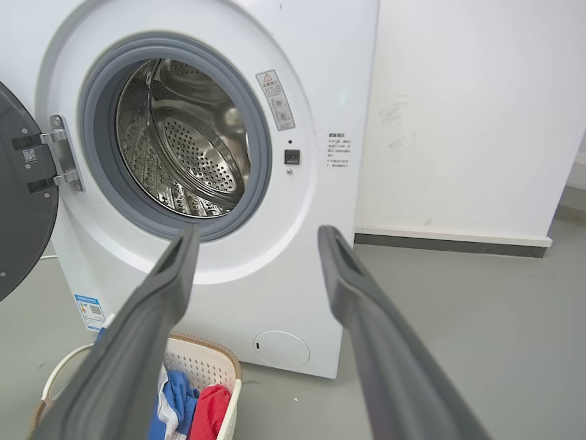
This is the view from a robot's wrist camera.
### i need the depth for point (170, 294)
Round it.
I'd estimate 8 cm.

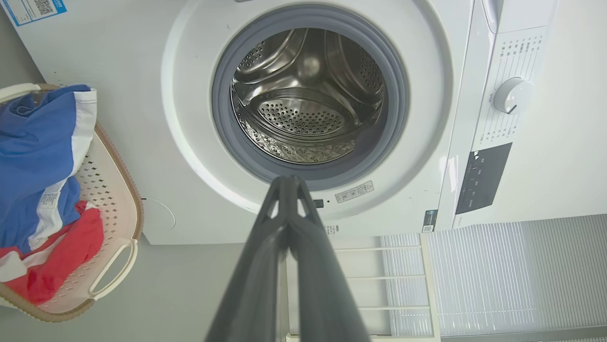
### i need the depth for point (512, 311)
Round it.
I'd estimate 175 cm.

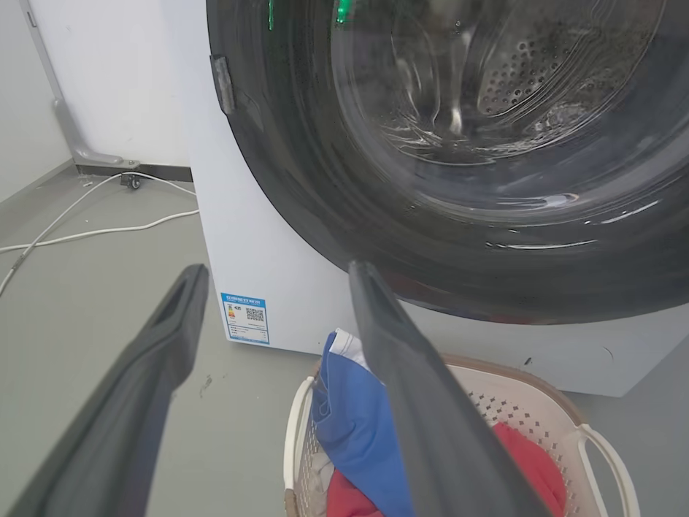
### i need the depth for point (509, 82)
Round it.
I'd estimate 35 cm.

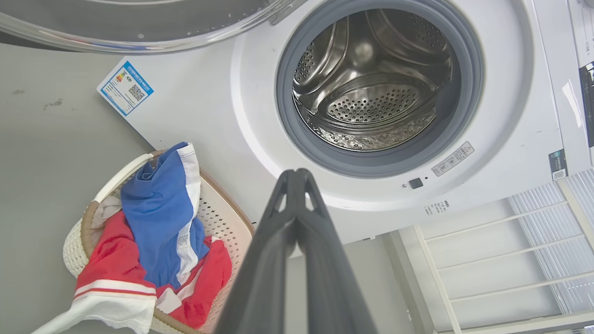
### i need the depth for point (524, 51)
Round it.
I'd estimate 35 cm.

